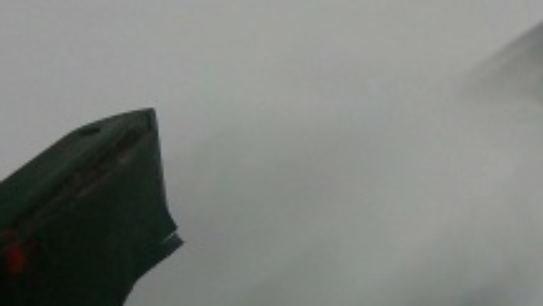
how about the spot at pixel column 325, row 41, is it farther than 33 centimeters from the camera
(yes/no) No.
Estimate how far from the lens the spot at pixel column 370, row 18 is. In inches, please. Around 7.1 inches.
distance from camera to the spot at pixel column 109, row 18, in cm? Around 17.4 centimeters.
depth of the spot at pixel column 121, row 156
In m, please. Around 0.082 meters.
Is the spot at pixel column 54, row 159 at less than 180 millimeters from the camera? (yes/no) Yes.
